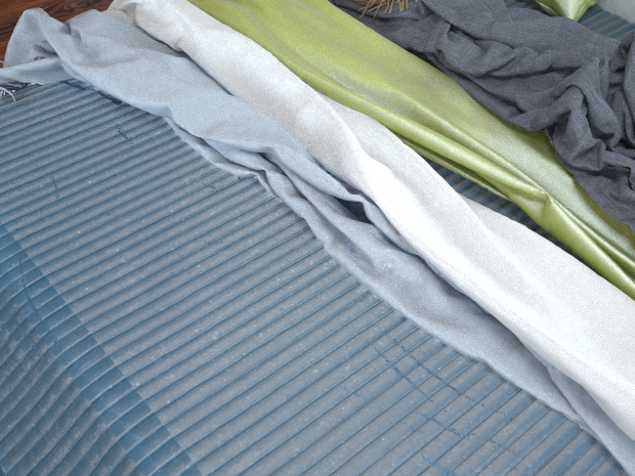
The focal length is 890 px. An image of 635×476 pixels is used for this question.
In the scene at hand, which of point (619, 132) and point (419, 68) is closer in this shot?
point (619, 132)

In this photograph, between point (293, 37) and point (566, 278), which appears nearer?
point (566, 278)

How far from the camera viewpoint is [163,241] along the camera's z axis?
1620 mm

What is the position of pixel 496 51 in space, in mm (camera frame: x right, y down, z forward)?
(375, -389, 1825)

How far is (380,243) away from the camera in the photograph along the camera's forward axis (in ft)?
5.04

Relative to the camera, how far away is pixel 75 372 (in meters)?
1.43

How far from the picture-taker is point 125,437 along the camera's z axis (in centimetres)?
135

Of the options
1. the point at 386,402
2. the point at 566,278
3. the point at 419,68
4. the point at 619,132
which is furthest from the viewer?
the point at 419,68

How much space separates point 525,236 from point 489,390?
30 cm

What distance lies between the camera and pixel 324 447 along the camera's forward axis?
4.34 ft

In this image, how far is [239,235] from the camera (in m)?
1.63

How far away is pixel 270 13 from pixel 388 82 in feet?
1.18

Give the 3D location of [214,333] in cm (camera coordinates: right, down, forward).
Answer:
(-16, 15, 147)

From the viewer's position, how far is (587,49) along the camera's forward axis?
183 cm

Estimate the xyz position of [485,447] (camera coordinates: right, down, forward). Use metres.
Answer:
(0.24, 0.30, 1.32)

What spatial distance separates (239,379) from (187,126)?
1.91 feet

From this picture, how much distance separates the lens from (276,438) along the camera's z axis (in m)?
1.33

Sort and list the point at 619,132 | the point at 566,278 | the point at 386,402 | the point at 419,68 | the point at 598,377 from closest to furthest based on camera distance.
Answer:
the point at 598,377 < the point at 386,402 < the point at 566,278 < the point at 619,132 < the point at 419,68

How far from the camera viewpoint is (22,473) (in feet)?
4.59

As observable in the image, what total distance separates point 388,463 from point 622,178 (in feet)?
2.15

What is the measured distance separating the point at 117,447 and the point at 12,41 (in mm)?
1084

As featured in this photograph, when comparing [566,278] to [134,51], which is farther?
[134,51]

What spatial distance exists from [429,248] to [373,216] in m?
0.13
